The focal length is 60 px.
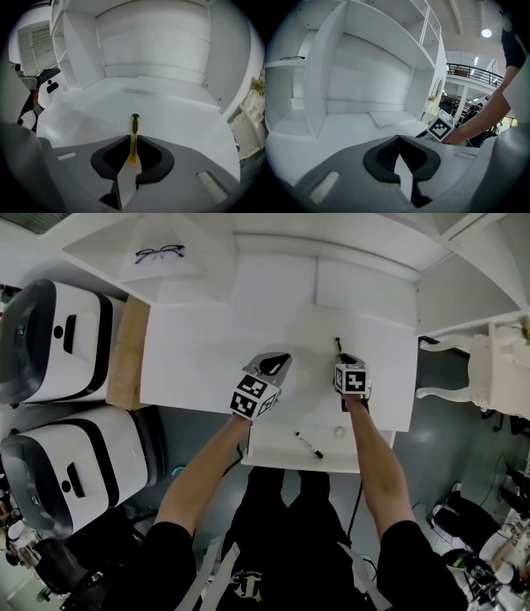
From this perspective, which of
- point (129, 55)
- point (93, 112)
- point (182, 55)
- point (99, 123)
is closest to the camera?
point (99, 123)

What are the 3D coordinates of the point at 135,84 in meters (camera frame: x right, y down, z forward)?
(0.009, -0.091, 0.274)

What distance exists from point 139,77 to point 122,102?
22.5 cm

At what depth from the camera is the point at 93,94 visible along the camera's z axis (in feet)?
0.89

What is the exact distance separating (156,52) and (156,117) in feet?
1.14

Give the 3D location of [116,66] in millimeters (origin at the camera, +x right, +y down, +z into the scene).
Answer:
(-116, -270, 387)

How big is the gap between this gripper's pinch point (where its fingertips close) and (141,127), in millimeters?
37

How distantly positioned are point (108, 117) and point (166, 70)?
371mm

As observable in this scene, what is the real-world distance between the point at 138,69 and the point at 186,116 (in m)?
0.35

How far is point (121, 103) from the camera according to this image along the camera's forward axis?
0.20m

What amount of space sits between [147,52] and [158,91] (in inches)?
10.07

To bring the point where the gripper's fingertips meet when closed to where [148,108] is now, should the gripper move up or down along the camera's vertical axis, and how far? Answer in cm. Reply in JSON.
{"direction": "up", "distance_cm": 4.3}

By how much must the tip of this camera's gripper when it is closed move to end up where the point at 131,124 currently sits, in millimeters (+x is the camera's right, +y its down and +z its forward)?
(3, -7, 36)

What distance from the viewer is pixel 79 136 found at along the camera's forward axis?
4.67 inches

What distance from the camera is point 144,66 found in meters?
0.33

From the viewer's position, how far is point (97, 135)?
0.404 feet

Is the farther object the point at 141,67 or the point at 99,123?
the point at 141,67

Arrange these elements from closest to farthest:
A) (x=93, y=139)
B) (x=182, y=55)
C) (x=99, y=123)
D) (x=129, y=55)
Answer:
(x=93, y=139) < (x=99, y=123) < (x=182, y=55) < (x=129, y=55)

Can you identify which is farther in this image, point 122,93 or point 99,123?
point 122,93

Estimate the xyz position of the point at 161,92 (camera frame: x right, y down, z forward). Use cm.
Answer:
(10.2, -4.7, 21.7)

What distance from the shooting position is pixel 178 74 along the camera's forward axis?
29.0 cm

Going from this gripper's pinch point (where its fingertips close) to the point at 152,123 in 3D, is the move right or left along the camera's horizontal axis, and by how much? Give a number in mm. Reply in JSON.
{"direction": "right", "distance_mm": 50}

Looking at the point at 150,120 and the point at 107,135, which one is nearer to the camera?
the point at 107,135

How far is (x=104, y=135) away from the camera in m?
0.12

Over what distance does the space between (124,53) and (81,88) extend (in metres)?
0.35

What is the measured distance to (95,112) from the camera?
18.0 cm

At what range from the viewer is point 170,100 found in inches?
7.81
